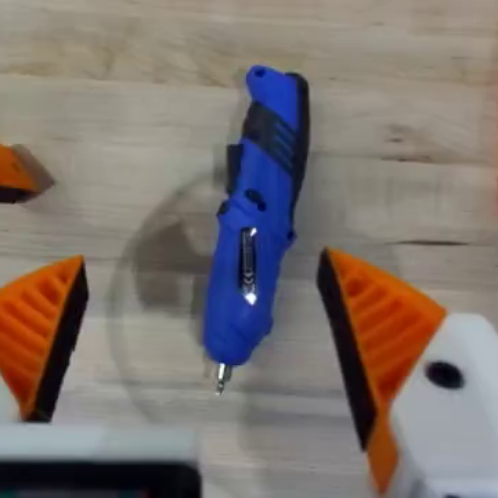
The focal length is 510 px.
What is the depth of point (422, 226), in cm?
37.9
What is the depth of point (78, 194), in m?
0.379
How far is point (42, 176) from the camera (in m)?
0.378
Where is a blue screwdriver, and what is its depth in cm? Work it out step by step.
Position in the image: (253, 220)
Opposite edges: (231, 370), (280, 72)
Span in the image = sqrt((280 - 231)**2 + (370 - 72)**2) = 302 px
Actual span ~ 20.5 cm
Depth = focal length * actual span / span in the image = 510 * 20.5 / 302 = 34.6 cm
